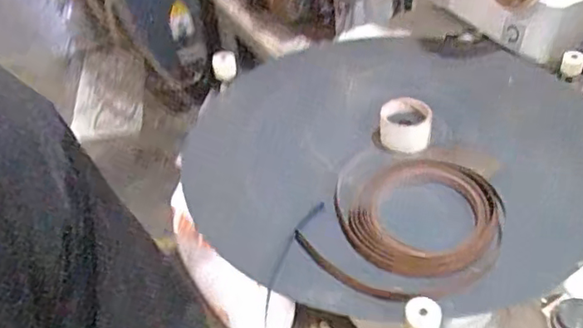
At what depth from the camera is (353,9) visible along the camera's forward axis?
75.74 inches

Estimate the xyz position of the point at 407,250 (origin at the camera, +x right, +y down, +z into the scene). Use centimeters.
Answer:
(15.8, 11.7, 78.2)

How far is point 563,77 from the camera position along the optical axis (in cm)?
108.0

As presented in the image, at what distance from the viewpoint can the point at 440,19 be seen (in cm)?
147.8

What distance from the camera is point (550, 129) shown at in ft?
3.341

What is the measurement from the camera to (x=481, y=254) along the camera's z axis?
74.6 centimetres

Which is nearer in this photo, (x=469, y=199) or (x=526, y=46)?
(x=469, y=199)

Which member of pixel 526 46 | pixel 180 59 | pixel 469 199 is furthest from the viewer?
pixel 180 59

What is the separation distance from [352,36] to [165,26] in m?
1.521

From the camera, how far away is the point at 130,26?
9.023ft

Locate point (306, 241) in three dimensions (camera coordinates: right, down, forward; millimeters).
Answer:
(23, 109, 838)

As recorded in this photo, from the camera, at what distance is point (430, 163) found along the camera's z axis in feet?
3.017

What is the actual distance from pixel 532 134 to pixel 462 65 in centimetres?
19.4

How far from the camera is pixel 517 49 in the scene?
1189 mm

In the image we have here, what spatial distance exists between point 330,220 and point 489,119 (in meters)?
0.379

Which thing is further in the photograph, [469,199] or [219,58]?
[219,58]

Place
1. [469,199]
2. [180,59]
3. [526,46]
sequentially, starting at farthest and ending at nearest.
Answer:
[180,59]
[526,46]
[469,199]

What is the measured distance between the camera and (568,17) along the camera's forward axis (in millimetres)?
1067

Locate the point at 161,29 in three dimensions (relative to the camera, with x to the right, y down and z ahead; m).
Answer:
(-0.538, -0.573, 2.697)

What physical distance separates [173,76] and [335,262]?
203.4cm

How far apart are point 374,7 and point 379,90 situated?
30.45 inches

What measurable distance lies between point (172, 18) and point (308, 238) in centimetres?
197.3
